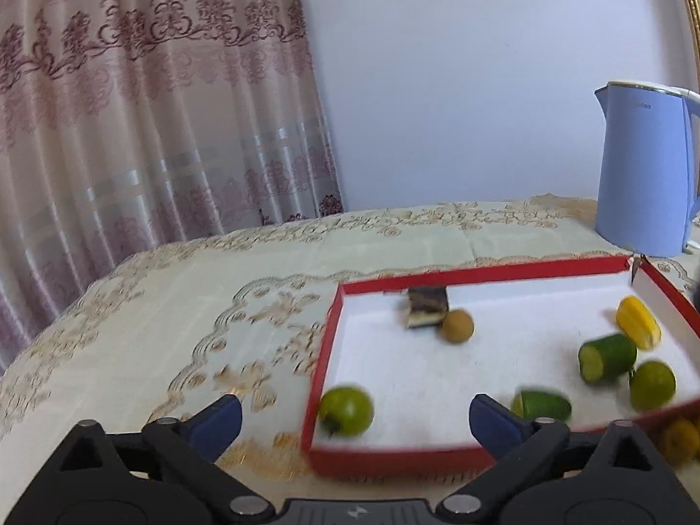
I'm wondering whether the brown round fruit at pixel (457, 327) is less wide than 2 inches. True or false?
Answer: true
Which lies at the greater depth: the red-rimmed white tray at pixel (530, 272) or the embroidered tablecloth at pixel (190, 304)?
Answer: the embroidered tablecloth
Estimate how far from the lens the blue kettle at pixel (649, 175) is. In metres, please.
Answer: around 0.325 metres
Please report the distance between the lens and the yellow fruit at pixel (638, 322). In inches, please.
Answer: around 9.3 inches
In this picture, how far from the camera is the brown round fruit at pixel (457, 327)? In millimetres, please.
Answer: around 279 millimetres
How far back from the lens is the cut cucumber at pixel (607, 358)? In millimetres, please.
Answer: around 204 millimetres
